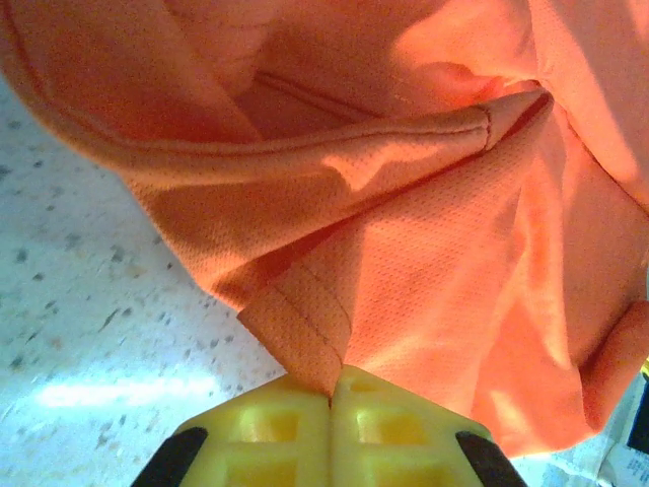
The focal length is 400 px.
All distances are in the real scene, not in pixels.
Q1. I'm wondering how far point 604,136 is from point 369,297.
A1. That's roughly 21.4 centimeters.

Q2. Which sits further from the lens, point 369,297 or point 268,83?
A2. Point 268,83 is the farther one.

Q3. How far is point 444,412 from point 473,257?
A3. It comes to 4.8 centimeters.

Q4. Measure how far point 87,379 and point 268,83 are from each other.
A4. ~9.4 centimeters

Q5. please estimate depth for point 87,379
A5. Its depth is about 10.2 centimeters.

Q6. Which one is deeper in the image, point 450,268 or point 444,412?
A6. Farther: point 450,268

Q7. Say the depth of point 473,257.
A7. Depth: 10.4 centimeters.

